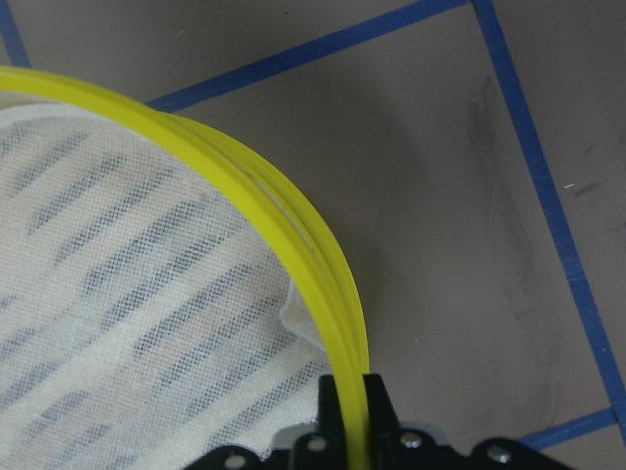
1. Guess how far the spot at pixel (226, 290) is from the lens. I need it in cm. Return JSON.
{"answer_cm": 15.7}
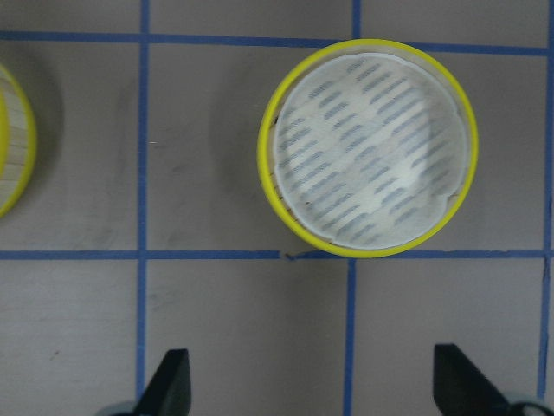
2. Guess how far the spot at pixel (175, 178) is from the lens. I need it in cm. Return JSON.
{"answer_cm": 44.5}
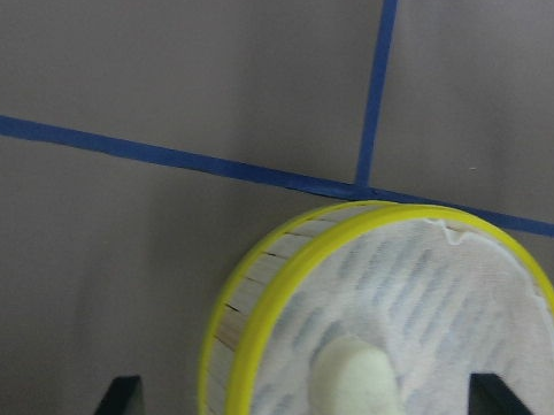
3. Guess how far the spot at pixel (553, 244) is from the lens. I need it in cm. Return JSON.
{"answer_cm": 40.9}
